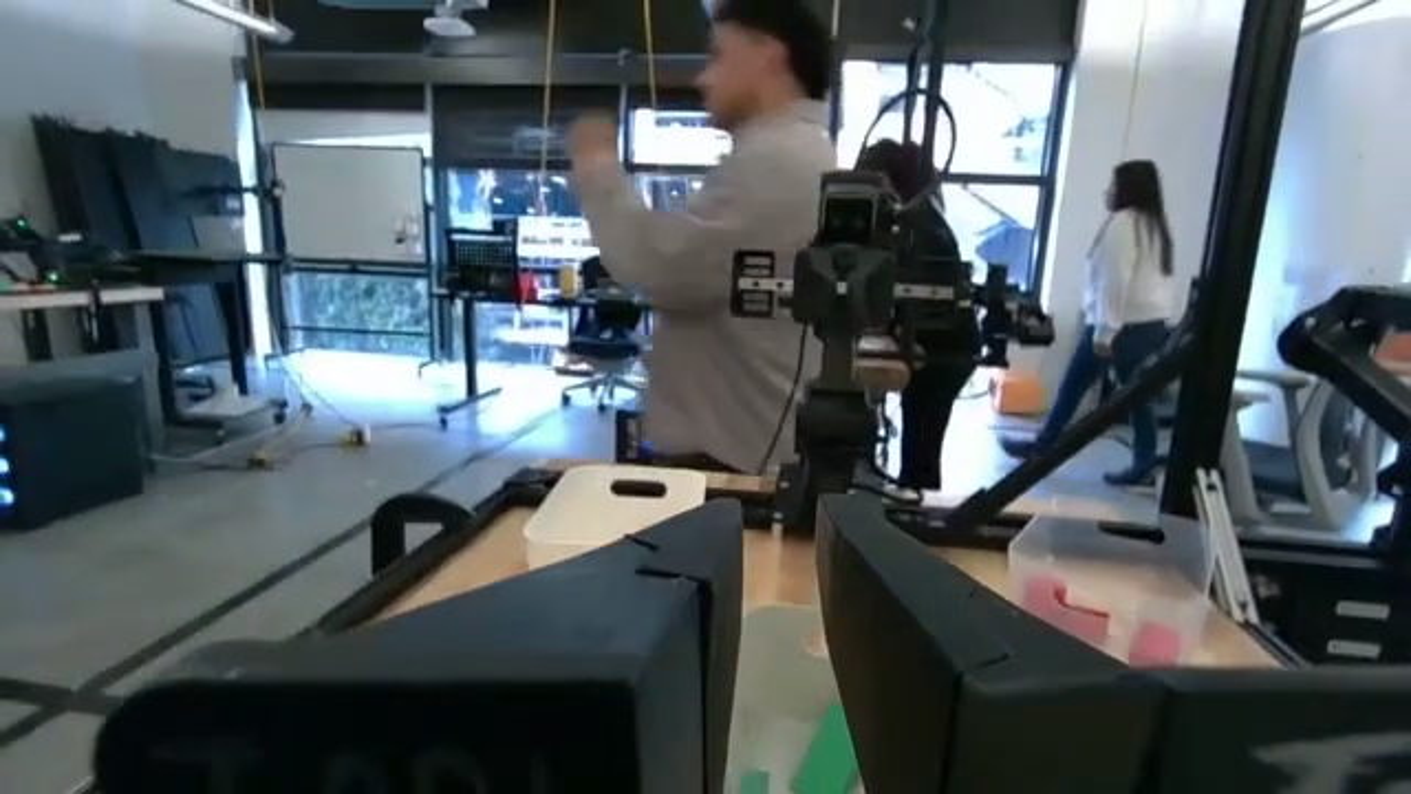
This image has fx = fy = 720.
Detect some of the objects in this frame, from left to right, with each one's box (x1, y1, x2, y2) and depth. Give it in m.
black computer case: [0, 377, 146, 529], 2.759 m
office chair: [165, 291, 218, 404], 4.034 m
whiteboard: [273, 143, 426, 265], 4.705 m
computer monitor: [516, 216, 600, 267], 4.187 m
white plastic bin: [525, 465, 708, 569], 0.721 m
office chair: [562, 256, 642, 410], 4.106 m
computer monitor: [631, 108, 732, 168], 4.622 m
white plastic bin: [725, 607, 838, 794], 0.467 m
clear plastic bin: [1008, 516, 1213, 666], 0.688 m
pink block: [1129, 622, 1182, 666], 0.534 m
office chair: [1226, 371, 1382, 529], 2.007 m

